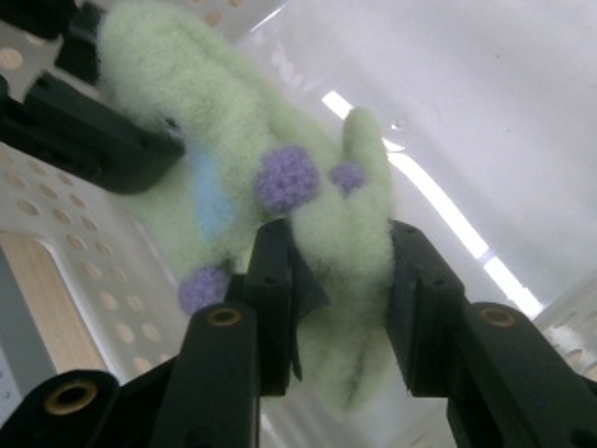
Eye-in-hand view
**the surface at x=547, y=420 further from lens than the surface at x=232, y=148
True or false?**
false

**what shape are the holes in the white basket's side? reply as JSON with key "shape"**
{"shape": "round"}

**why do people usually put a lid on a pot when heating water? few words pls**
to heat it faster

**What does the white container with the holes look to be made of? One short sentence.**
It looks like it's made of plastic.

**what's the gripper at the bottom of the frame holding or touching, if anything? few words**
a fuzzy light green plush toy

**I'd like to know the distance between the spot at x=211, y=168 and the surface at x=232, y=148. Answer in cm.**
Roughly 0.7 cm in a straight line.

